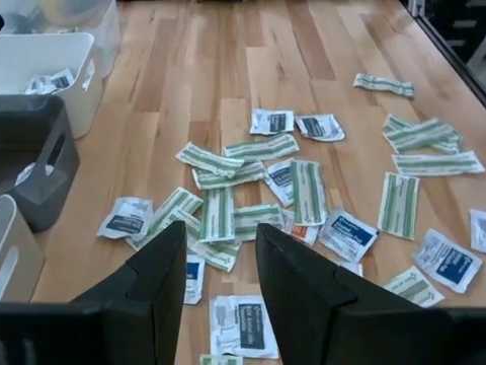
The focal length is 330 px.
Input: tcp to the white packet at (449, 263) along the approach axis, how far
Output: about 6.6 in
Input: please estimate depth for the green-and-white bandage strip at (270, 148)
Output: about 16.1 in
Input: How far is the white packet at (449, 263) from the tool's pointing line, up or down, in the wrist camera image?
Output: 4.6 in down
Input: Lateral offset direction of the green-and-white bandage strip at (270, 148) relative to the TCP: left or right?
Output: right
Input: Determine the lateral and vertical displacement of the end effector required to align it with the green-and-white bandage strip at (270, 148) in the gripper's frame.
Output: 3.1 in to the right, 1.6 in down
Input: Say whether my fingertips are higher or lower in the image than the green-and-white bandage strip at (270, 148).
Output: lower
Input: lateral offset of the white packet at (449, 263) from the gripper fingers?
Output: 8.9 in to the right
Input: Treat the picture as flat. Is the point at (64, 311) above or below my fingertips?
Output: below
